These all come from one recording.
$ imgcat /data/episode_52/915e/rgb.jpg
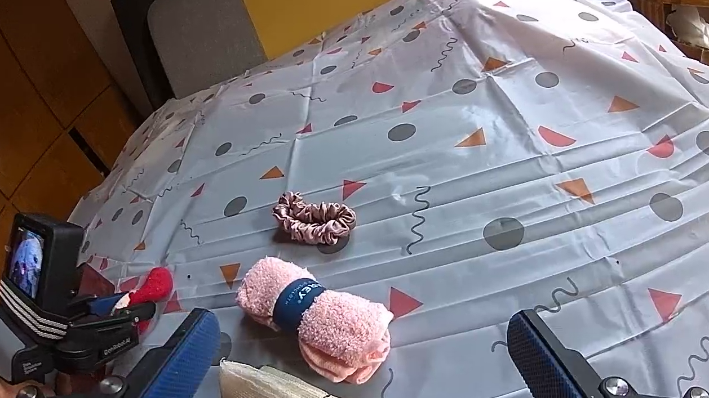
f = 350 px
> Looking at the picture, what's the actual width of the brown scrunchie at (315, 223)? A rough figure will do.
4 cm
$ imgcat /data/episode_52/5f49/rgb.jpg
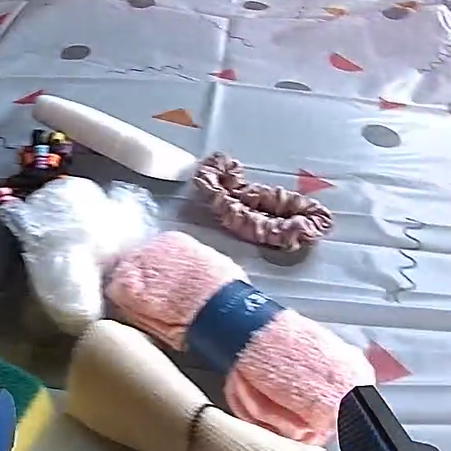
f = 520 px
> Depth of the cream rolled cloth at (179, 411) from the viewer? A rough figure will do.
18 cm
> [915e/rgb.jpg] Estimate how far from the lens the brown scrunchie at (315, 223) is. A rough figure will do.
30 cm
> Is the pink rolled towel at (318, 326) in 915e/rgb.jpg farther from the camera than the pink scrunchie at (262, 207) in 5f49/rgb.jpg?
nope
